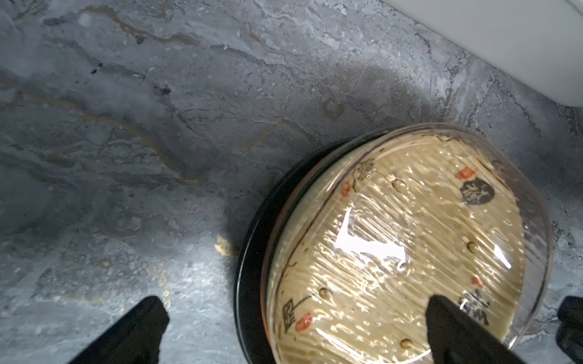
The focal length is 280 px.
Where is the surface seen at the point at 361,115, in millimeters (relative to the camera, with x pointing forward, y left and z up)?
(167, -43, 39)

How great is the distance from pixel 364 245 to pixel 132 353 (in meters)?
0.11

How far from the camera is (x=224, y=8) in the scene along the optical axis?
5.20 inches

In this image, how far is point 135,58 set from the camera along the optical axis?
0.12 meters

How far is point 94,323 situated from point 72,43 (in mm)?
119

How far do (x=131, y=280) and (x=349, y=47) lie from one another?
16.3 cm

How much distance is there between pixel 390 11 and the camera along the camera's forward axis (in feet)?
0.53

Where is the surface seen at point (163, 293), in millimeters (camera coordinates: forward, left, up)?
(146, 64, -51)

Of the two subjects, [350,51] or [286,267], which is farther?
[350,51]

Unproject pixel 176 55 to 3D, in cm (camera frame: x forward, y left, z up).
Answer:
(12.9, 5.5, 5.7)

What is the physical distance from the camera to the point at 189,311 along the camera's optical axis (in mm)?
152

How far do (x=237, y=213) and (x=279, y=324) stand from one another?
5.5 centimetres

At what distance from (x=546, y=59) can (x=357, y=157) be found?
129mm

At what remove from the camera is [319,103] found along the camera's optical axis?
157mm

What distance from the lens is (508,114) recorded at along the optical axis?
21.0cm

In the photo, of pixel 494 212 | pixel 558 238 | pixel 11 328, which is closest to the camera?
pixel 11 328

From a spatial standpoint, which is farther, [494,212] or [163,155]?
[494,212]

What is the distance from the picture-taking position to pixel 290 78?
149 millimetres

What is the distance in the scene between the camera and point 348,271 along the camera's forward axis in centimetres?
15.1

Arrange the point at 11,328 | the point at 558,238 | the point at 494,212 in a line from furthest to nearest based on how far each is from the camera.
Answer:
the point at 558,238, the point at 494,212, the point at 11,328

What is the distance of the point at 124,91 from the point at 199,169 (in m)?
0.05

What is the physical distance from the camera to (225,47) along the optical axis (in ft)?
0.44

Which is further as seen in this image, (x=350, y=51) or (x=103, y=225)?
(x=350, y=51)
